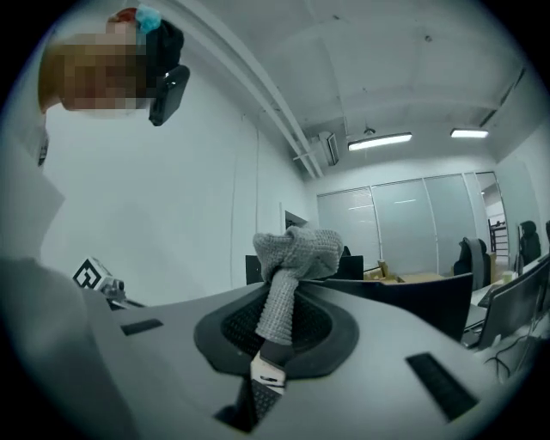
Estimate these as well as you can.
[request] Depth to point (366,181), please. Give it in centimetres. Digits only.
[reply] 233.4
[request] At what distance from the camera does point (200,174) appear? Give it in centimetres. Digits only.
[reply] 84.5
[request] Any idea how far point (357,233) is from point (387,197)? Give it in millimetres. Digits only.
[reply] 944
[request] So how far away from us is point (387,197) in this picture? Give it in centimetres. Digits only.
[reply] 208.0
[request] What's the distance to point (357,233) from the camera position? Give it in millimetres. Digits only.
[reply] 2326
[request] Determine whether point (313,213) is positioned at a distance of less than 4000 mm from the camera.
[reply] yes
